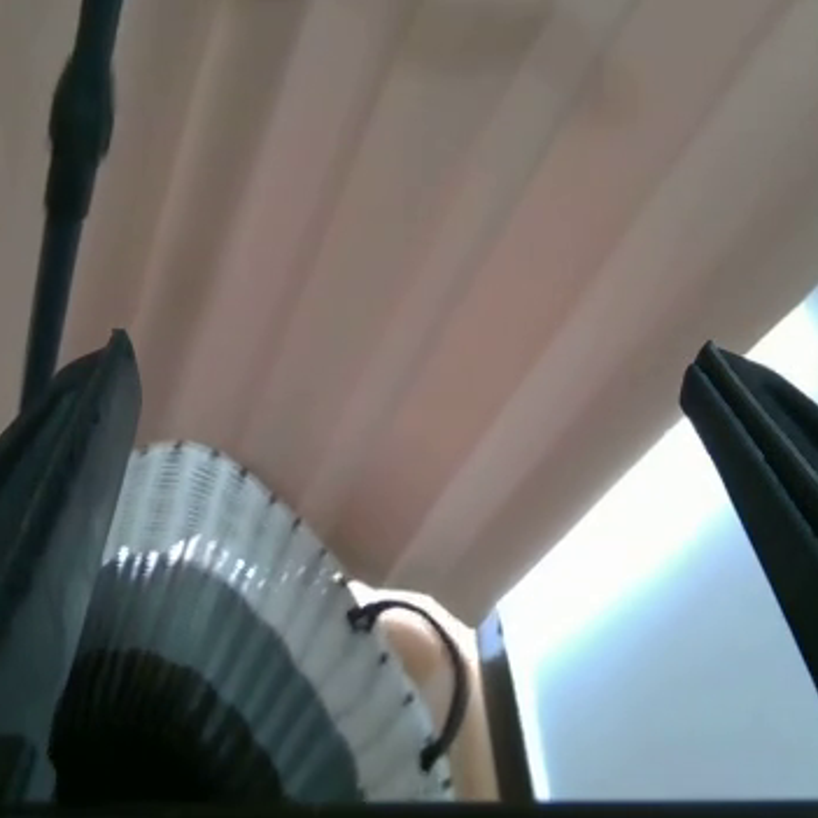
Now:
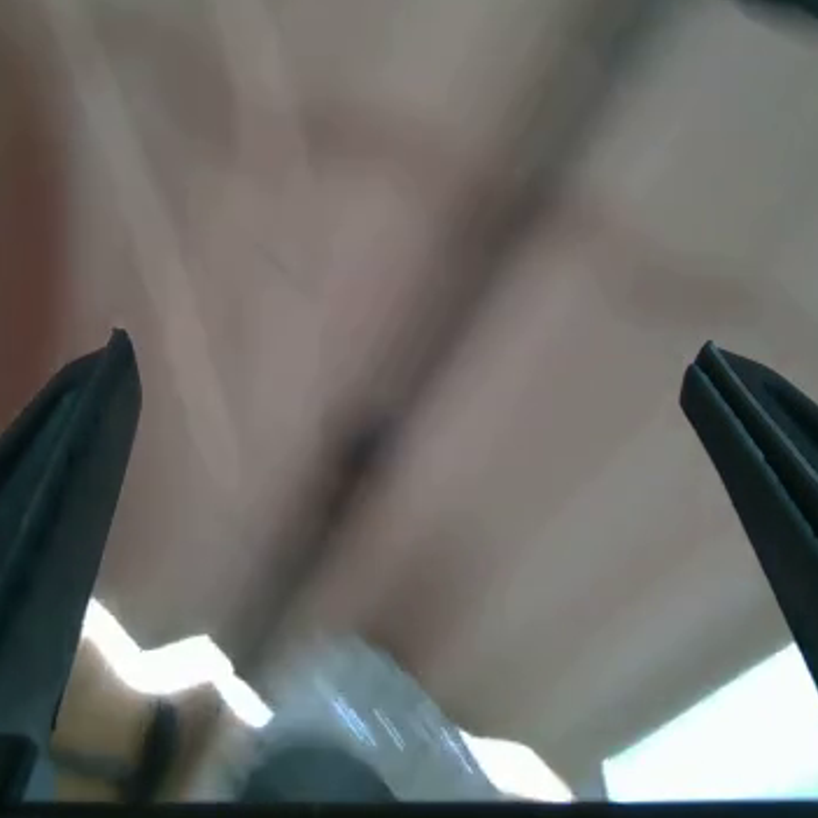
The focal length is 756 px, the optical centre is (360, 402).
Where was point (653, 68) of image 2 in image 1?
out of view
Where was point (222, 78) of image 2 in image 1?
out of view
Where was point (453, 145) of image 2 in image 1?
out of view
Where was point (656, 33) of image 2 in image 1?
out of view
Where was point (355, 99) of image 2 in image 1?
out of view
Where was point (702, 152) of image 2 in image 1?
out of view
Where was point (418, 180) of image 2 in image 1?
out of view
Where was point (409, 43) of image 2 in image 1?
out of view
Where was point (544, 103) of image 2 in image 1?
out of view
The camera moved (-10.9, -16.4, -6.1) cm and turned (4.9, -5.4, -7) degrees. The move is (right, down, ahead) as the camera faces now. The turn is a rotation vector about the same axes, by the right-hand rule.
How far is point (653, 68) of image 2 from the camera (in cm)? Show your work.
Match in image 1: out of view, so can't triangulate
Estimated depth ≈ 54.0 cm
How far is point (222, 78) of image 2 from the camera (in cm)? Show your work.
Match in image 1: out of view, so can't triangulate
Estimated depth ≈ 55.6 cm
